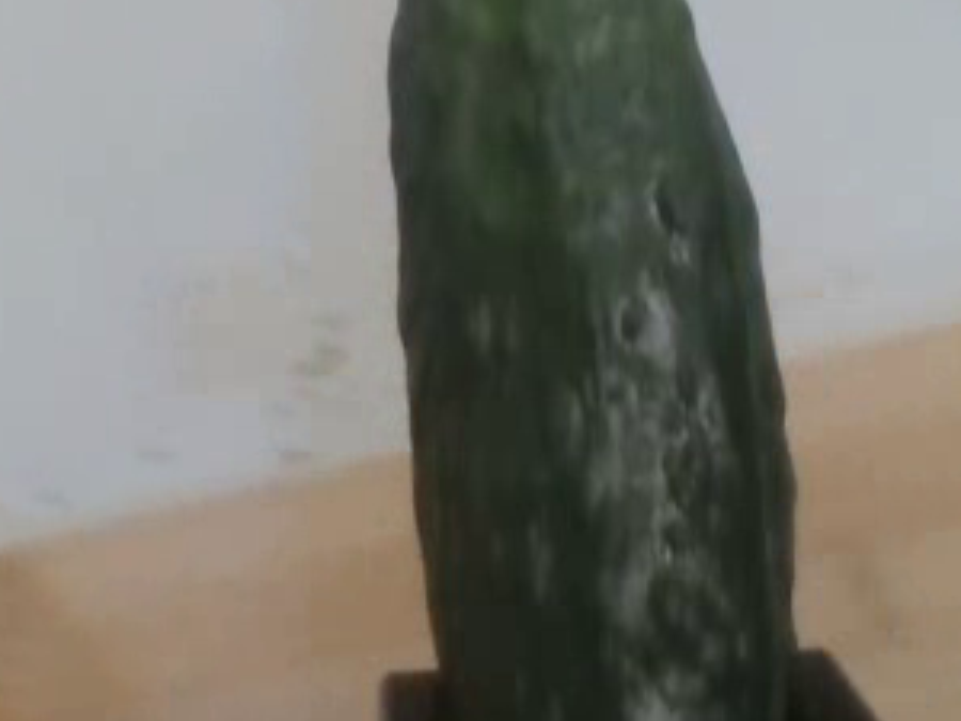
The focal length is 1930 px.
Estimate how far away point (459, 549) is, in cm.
17.0
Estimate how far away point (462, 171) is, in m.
0.17
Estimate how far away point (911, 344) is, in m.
0.44
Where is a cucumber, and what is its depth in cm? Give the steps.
Location: (597, 402)
Edges: (414, 468), (781, 436)
Size in the image = sqrt((781 - 414)^2 + (468 - 436)^2) = 368 px
Physical size: about 3.2 cm
Distance from the camera = focal length * physical size / size in the image = 1930 * 3.2 / 368 = 16.8 cm
